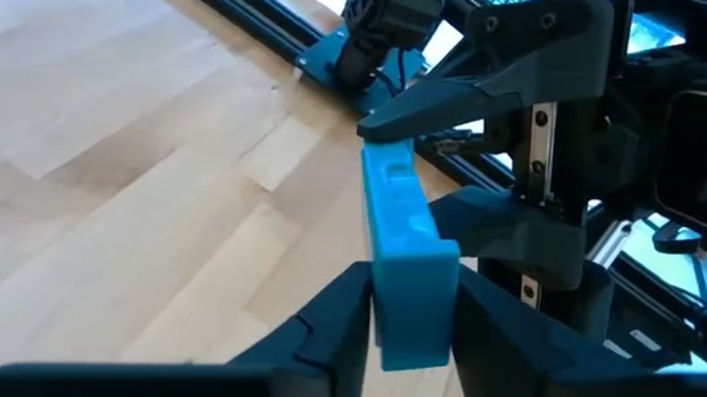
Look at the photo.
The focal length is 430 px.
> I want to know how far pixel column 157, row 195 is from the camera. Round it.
about 15 inches
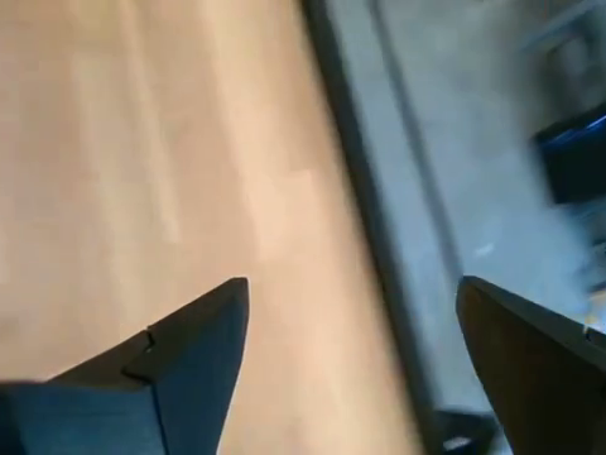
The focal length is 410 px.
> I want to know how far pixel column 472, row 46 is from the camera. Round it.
about 87 inches
